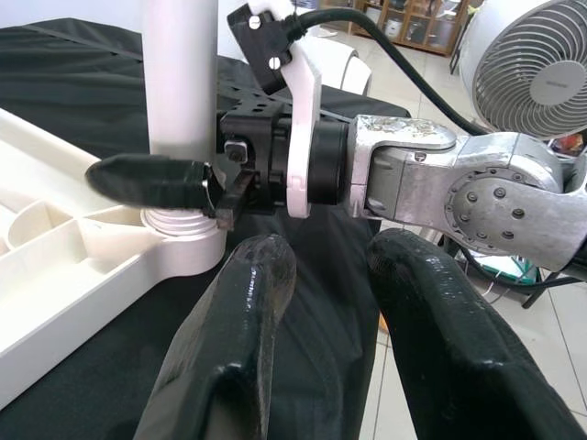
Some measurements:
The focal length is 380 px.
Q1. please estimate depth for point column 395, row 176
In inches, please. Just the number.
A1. 7.4

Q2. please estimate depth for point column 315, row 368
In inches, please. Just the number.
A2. 8.4

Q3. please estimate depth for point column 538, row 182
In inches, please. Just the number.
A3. 6.4

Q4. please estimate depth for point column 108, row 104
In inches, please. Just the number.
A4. 16.0

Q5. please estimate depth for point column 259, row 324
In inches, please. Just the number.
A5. 2.5

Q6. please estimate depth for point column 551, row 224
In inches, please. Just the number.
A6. 6.5

